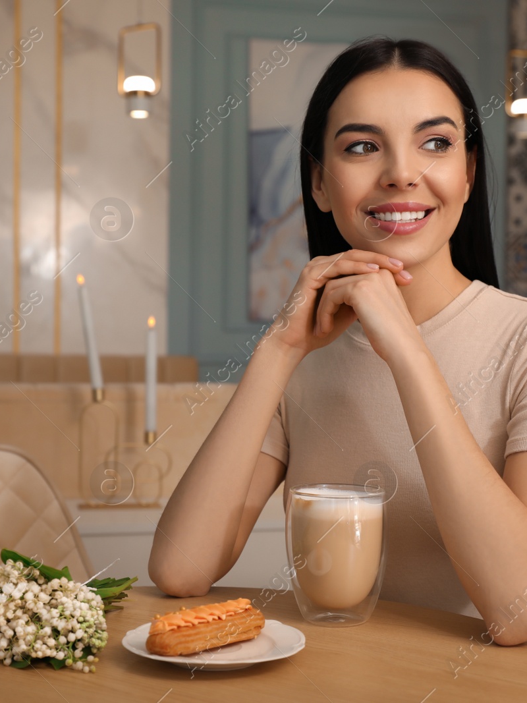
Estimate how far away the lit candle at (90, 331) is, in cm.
202.1
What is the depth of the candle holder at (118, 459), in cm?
201.4
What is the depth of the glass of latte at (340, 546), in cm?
89.2
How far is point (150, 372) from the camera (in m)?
1.956
